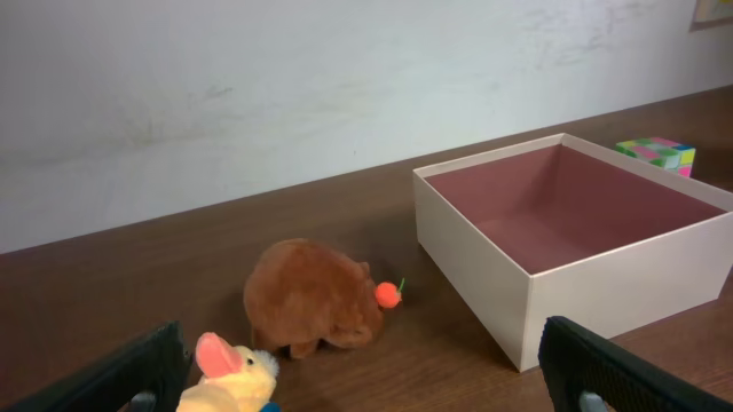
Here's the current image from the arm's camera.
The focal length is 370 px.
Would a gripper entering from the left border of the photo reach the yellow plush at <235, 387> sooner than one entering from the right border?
yes

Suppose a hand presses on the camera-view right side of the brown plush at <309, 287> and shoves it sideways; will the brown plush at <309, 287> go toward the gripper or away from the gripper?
away from the gripper

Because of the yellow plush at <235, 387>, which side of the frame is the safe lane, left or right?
right

